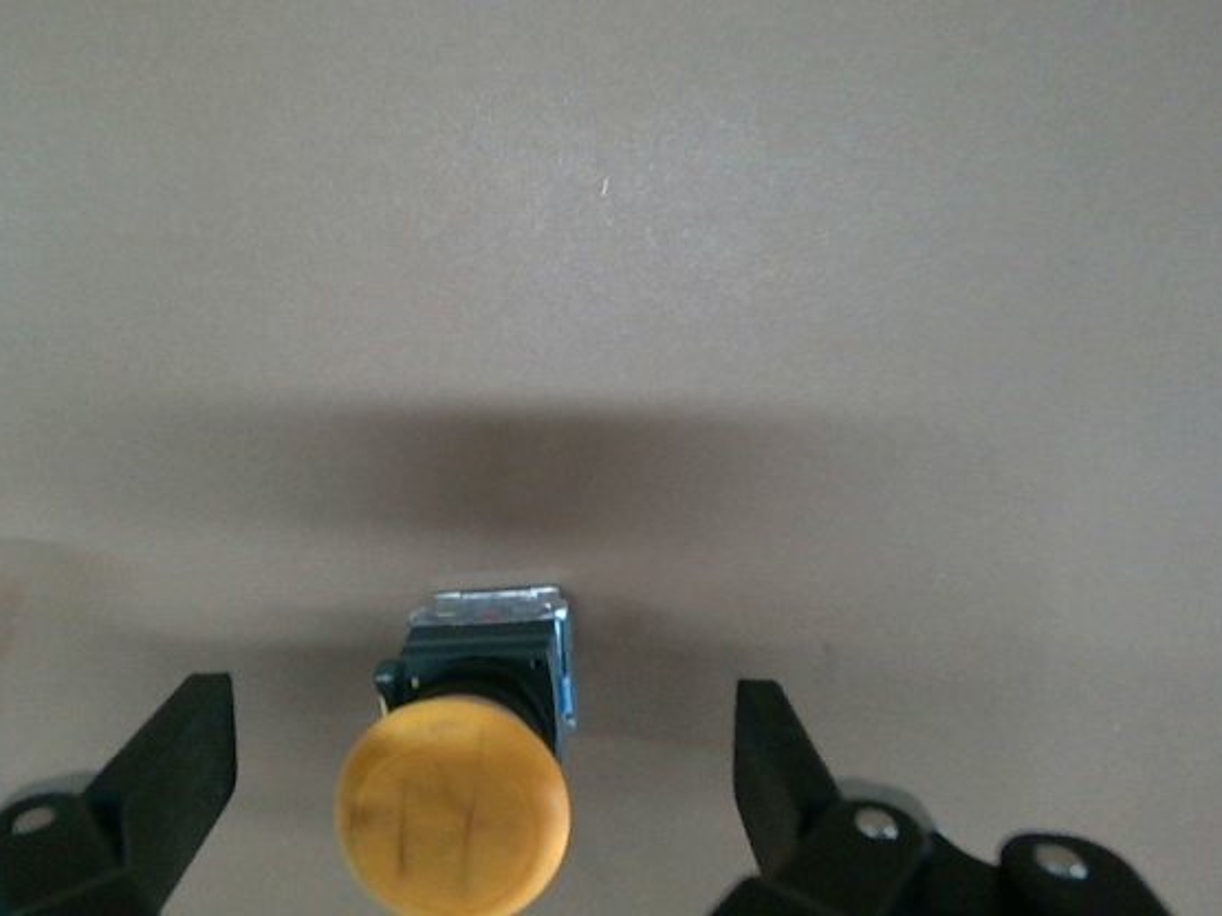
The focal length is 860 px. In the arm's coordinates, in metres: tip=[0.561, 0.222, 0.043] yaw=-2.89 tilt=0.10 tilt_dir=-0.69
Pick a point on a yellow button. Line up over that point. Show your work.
Yellow button: pixel (454, 811)
Where the gripper would land: (493, 701)
Gap right in the picture ≈ -0.004 m
Gap up in the picture ≈ -0.007 m
Picture right, in the arm's axes = (cos(yaw), sin(yaw)) = (cos(-2.89), sin(-2.89)) = (-0.969, -0.249)
Picture up, in the arm's axes = (-sin(yaw), cos(yaw)) = (0.249, -0.969)
Move = gap right · picture right + gap up · picture up = -0.004 · (-0.969, -0.249) + (-0.007) · (0.249, -0.969) = (0.002, 0.008) m
Goal = tip + move = (0.561, 0.222) + (0.002, 0.008) = (0.563, 0.230) m
Distance to move = √(0.002² + 0.008²) = 0.008 m
Lined up to begin with (within 0.02 m)? 0.008 < 0.02, so yes
